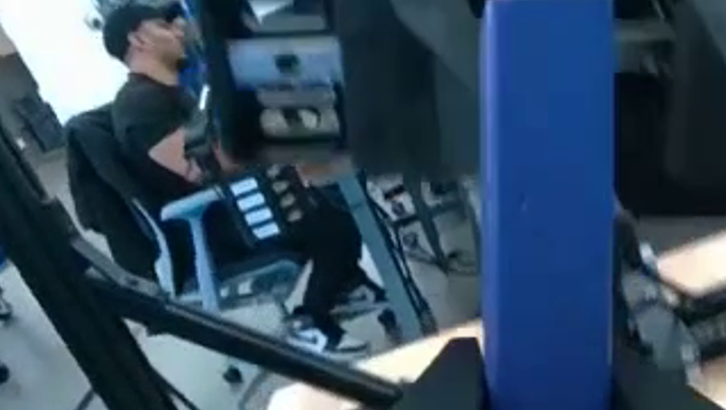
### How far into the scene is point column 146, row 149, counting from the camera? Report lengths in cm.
It's 200.1 cm away.

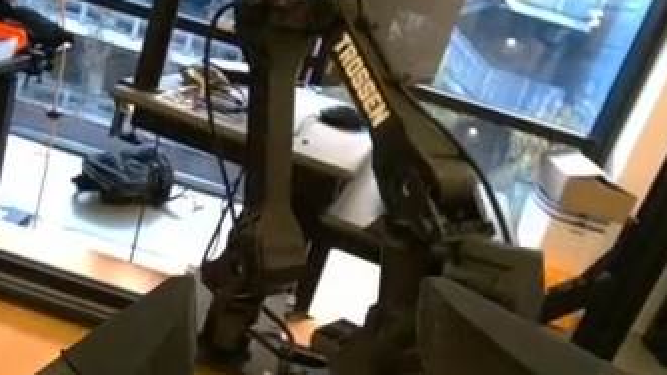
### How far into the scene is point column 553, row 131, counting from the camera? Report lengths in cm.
It's 353.1 cm away.

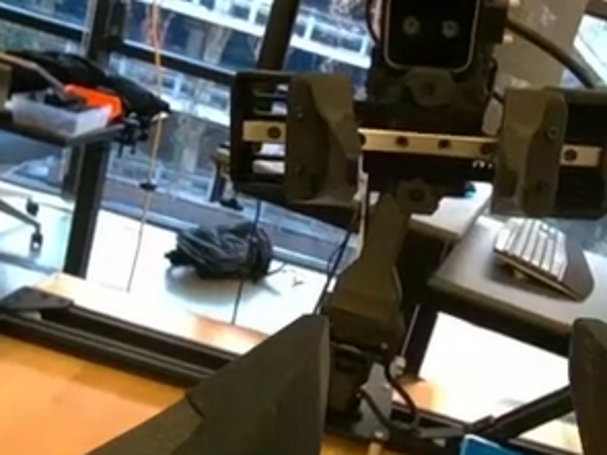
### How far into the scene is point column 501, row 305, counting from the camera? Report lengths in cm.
It's 103.1 cm away.

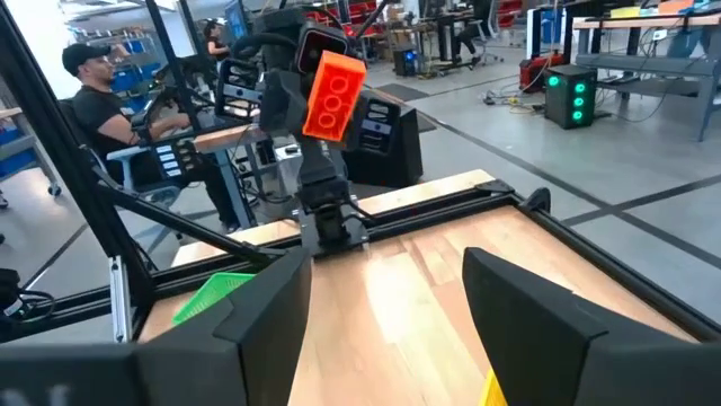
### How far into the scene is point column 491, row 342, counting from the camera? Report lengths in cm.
It's 8.9 cm away.

